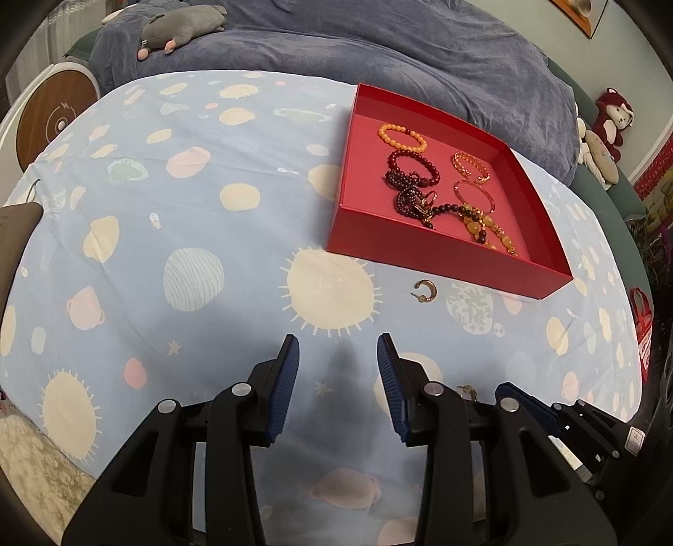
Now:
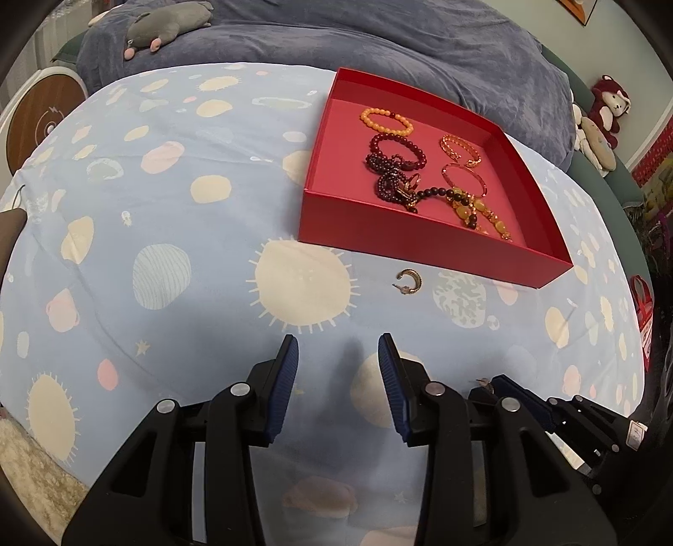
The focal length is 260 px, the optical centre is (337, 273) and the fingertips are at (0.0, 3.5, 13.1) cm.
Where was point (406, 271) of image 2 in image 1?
[423, 282]
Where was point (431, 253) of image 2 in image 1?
[444, 266]
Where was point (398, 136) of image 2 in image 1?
[414, 152]
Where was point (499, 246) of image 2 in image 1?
[505, 260]
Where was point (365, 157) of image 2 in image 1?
[385, 173]
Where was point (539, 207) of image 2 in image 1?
[542, 222]
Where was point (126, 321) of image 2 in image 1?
[156, 321]
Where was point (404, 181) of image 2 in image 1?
[420, 197]
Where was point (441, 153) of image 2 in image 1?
[452, 170]
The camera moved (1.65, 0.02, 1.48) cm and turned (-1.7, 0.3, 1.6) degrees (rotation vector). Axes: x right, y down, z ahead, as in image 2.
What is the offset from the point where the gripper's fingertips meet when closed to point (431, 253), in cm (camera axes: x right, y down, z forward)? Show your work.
Same point in image 1: (444, 266)
Lens distortion: too large to triangulate
Depth by eye ~ 17.1 cm
Right of the camera ~ 6.5 cm
Down from the camera ~ -1.3 cm
From the fingertips = (right, down, depth) - fingertips = (6.5, -1.3, 17.1) - (0.0, 3.5, 13.1) = (6.5, -4.8, 4.0) cm
Between the fingers? no
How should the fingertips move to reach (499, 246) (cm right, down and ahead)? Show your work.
Same point in image 1: (505, 260)
Lens distortion: too large to triangulate
Depth by eye ~ 15.3 cm
Right of the camera ~ 11.2 cm
Down from the camera ~ -1.8 cm
From the fingertips = (right, down, depth) - fingertips = (11.2, -1.8, 15.3) - (0.0, 3.5, 13.1) = (11.2, -5.3, 2.2) cm
Between the fingers? no
